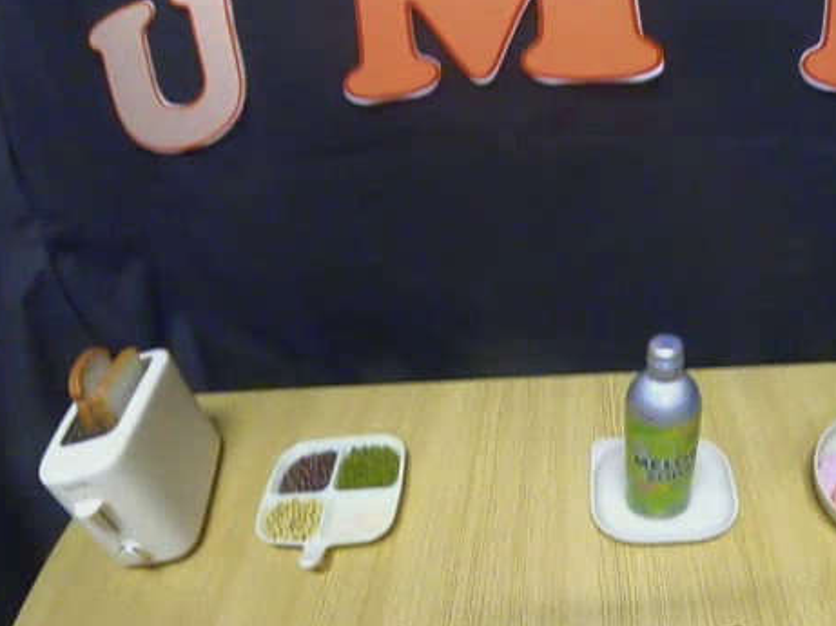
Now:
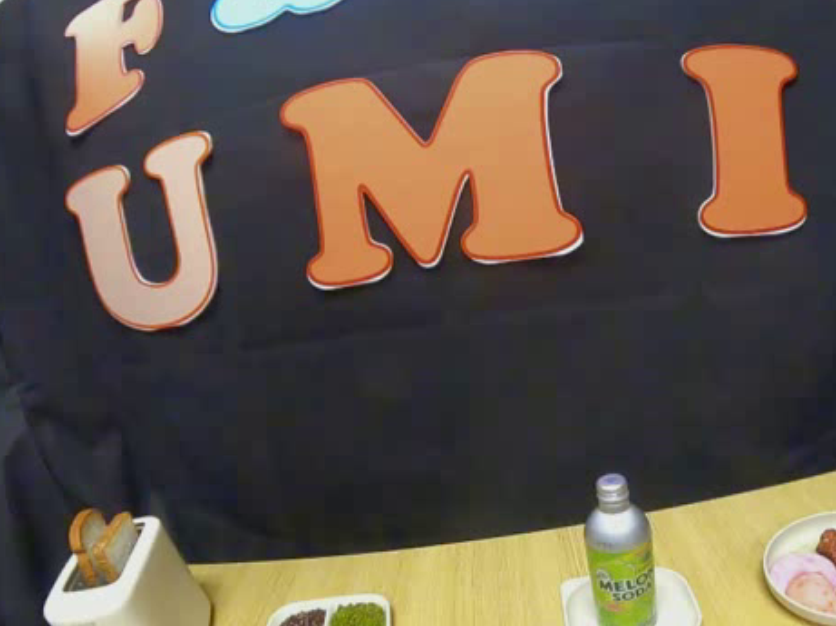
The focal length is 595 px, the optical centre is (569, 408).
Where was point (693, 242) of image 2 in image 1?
[790, 89]
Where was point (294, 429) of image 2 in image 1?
[324, 255]
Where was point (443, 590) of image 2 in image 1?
[465, 436]
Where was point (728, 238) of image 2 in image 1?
[830, 92]
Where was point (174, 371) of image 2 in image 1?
[199, 189]
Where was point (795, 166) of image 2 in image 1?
out of view
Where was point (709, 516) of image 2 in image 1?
[764, 386]
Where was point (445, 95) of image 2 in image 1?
out of view
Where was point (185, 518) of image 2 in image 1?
[205, 333]
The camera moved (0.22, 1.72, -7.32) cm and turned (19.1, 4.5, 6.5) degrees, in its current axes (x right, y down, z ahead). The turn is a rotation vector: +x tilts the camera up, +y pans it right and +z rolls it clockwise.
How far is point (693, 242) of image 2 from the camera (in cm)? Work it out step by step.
Match in image 1: (790, 89)
Lens distortion: too large to triangulate
Depth ≈ 73.2 cm
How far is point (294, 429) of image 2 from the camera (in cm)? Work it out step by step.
Match in image 1: (324, 255)
Lens distortion: too large to triangulate
Depth ≈ 79.8 cm
